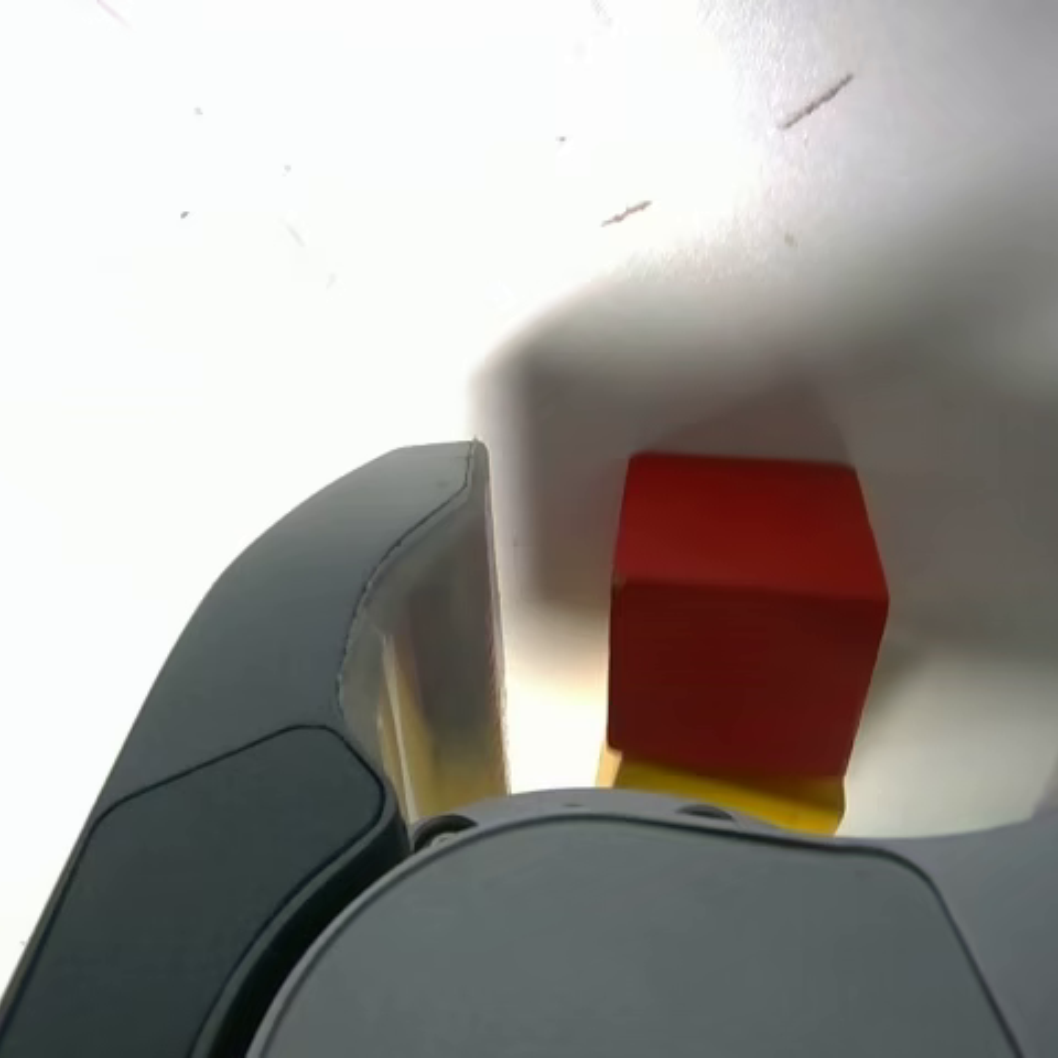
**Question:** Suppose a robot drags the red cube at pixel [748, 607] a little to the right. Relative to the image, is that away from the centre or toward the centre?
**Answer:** Away from the centre.

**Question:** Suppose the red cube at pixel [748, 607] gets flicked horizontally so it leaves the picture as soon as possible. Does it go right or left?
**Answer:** Right.

